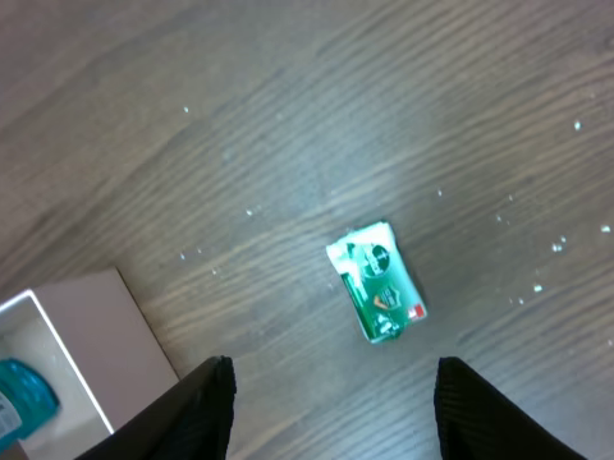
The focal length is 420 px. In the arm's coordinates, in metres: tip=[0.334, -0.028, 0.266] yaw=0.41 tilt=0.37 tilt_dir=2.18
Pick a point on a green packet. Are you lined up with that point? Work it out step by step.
Green packet: at (363, 254)
Where the gripper would land: (352, 252)
Gap right in the image: about 0.009 m
Gap up in the image: about -0.002 m
Image right, in the arm's axes = (cos(yaw), sin(yaw)) = (cos(0.41), sin(0.41)) = (0.917, 0.399)
Image up, in the arm's axes = (-sin(yaw), cos(yaw)) = (-0.399, 0.917)
Move = gap right * image right + gap up * image up = 0.009 * (0.917, 0.399) + (-0.002) * (-0.399, 0.917) = (0.009, 0.002) m
Target = tip + move = (0.334, -0.028) + (0.009, 0.002) = (0.343, -0.026) m
Distance to move = sqrt(0.009^2 + 0.002^2) = 0.009 m
Lined up (within 0.02 m)? 0.009 < 0.02, so yes
